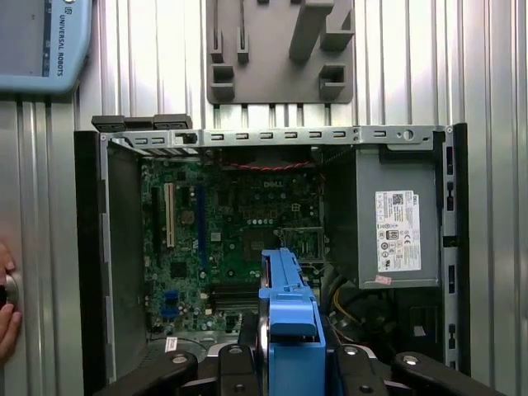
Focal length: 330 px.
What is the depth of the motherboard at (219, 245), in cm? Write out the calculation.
Real size ~ 24.5 cm
Edges: (144, 247), (324, 243)
Size in pixels = sqrt((324 - 144)**2 + (247 - 243)**2) = 180 px
Distance from the camera = focal length * real size / size in pixels = 330 * 24.5 / 180 = 44.9 cm
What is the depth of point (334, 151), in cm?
38.4
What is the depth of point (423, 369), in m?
0.099
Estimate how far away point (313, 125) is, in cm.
46.9
